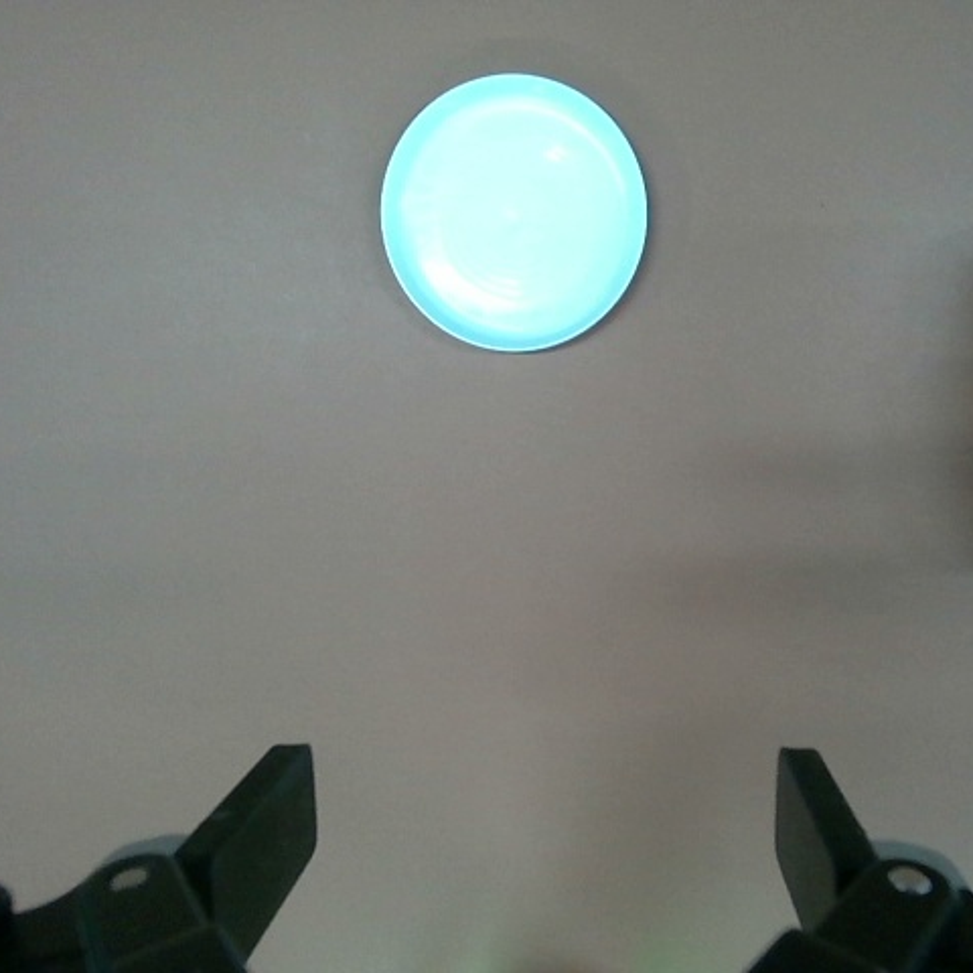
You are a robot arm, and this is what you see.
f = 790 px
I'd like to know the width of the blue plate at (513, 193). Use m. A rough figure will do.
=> approximately 0.19 m
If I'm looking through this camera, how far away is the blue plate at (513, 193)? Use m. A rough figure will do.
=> approximately 0.55 m
